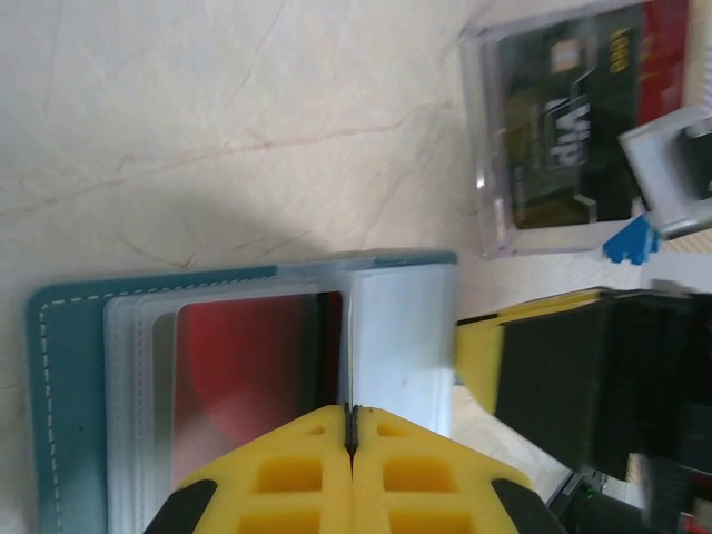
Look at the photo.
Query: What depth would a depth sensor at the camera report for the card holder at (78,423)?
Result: approximately 9.0 centimetres
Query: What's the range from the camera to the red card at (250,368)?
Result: approximately 11.6 centimetres
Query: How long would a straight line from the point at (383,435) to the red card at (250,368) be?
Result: approximately 5.0 centimetres
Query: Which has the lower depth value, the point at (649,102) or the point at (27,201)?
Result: the point at (27,201)
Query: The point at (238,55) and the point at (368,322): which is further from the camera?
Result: the point at (368,322)
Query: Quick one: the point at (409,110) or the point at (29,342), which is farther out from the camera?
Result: the point at (409,110)
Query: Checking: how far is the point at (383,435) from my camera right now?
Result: approximately 7.8 centimetres
